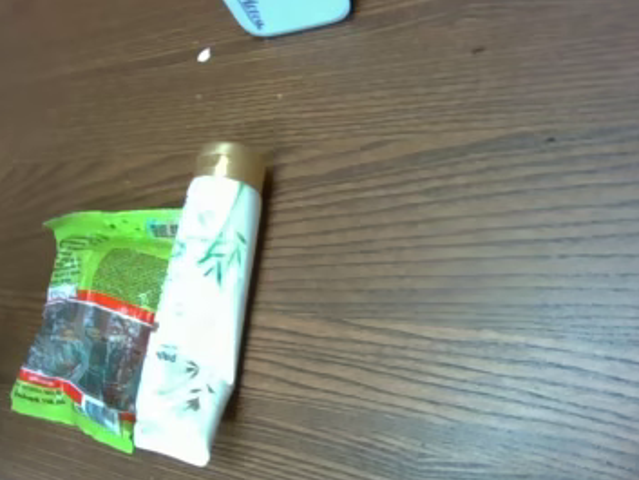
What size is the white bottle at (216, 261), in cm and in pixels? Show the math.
Real size ≈ 20.5 cm
Opposite edges: (168, 456), (245, 146)
Size in pixels = sqrt((245 - 168)^2 + (456 - 146)^2) = 319 px
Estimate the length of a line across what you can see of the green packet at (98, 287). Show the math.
Real size ≈ 15.9 cm
Opposite edges: (71, 424), (114, 213)
Size in pixels = sqrt((114 - 71)^2 + (424 - 213)^2) = 215 px
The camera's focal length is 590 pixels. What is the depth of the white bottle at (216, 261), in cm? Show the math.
Depth = focal length * real size / size in pixels = 590 * 20.5 / 319 = 37.9 cm
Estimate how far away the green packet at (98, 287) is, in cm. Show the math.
Depth = focal length * real size / size in pixels = 590 * 15.9 / 215 = 43.6 cm
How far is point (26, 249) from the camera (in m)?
0.527
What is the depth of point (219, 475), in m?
0.389
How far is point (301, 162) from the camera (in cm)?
41.3
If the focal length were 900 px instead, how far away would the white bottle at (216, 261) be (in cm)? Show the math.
Depth = focal length * real size / size in pixels = 900 * 20.5 / 319 = 57.8 cm
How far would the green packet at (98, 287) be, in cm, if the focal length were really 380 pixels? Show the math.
Depth = focal length * real size / size in pixels = 380 * 15.9 / 215 = 28.1 cm
